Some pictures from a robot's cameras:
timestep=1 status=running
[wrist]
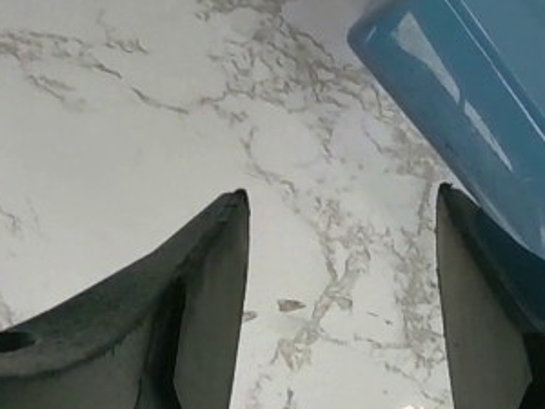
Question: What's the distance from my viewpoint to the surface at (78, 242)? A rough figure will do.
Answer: It's about 25 centimetres away.

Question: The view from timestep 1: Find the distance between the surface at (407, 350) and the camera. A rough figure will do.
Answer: Estimated at 24 centimetres.

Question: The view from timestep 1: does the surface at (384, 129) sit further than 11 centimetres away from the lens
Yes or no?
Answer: yes

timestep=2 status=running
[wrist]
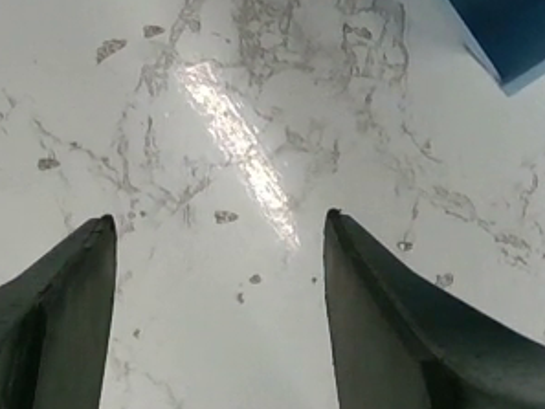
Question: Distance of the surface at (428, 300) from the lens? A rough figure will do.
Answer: Around 10 centimetres.

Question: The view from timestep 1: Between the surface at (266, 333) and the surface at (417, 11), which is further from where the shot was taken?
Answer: The surface at (266, 333) sits farther back.

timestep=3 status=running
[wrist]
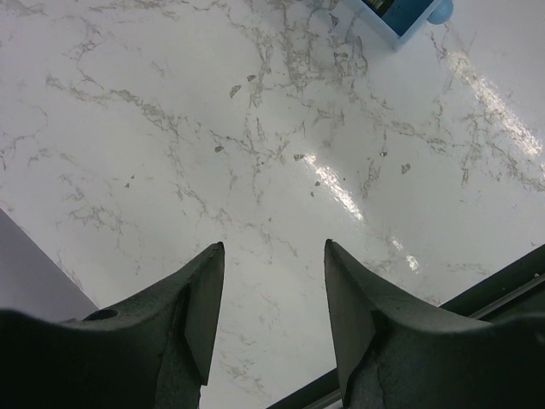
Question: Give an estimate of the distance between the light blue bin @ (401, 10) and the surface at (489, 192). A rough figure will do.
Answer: Close to 18 centimetres.

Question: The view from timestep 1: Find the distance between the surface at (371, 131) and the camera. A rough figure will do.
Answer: About 20 centimetres.

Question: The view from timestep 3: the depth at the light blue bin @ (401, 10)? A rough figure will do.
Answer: Looks like 28 centimetres.

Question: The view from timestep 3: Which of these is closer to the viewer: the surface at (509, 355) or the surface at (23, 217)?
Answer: The surface at (509, 355).

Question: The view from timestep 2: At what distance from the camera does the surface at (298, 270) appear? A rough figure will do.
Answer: Roughly 34 centimetres.

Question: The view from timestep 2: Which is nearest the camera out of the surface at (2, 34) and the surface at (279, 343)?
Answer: Going with the surface at (2, 34).

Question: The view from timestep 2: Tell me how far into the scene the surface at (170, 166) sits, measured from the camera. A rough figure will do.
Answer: 33 centimetres.

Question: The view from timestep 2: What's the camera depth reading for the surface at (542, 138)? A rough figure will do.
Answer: The surface at (542, 138) sits about 32 centimetres away.

